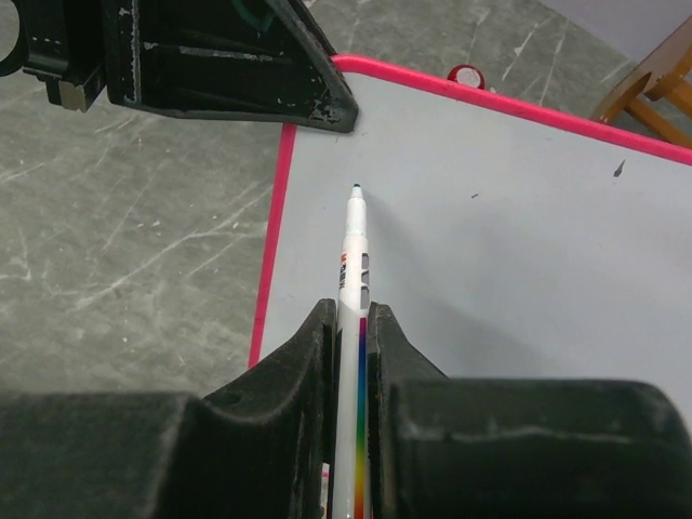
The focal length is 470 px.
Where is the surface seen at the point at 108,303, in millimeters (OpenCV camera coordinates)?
(-194, 36, 397)

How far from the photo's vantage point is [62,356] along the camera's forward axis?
14.98 inches

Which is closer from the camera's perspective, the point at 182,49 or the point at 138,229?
the point at 182,49

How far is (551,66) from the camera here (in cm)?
54.1

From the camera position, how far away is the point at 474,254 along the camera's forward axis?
229 mm

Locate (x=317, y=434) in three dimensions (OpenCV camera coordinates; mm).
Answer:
(-6, 38, 101)

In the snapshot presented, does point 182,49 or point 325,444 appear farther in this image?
point 182,49

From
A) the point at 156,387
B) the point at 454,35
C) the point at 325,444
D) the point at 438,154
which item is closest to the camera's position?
the point at 325,444

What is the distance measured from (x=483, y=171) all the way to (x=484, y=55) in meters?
0.397

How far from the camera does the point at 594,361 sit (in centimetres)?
26.5

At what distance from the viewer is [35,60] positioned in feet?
0.450

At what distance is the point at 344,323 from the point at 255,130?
0.368 m

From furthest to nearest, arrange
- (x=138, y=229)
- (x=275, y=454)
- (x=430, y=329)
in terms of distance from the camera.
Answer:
(x=138, y=229)
(x=430, y=329)
(x=275, y=454)

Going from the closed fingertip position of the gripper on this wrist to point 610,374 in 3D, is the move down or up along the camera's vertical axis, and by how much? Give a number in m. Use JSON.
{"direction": "down", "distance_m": 0.051}

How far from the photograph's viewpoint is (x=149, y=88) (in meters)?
0.159

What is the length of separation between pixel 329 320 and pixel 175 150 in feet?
1.194

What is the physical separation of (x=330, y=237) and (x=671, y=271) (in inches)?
6.78

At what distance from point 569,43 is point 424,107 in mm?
486

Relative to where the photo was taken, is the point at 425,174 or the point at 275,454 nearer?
the point at 275,454

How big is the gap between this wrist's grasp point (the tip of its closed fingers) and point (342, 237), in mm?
87

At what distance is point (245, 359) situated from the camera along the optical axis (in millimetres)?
397

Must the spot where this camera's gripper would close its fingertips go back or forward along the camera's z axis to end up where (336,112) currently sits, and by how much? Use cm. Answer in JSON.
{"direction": "forward", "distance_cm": 3.6}

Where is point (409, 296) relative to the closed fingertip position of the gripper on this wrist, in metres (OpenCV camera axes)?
(0.030, 0.002, 0.100)

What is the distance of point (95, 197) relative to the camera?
421mm

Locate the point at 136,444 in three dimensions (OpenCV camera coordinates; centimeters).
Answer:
(-1.6, 1.4, 3.6)

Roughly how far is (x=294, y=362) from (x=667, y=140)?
0.552 m

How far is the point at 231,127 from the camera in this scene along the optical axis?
0.459 m
